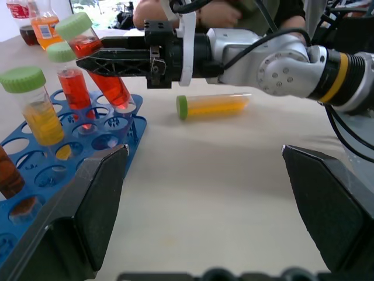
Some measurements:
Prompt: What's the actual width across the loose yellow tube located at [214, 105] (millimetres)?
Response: approximately 35 mm

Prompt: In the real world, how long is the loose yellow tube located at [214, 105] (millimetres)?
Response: approximately 113 mm

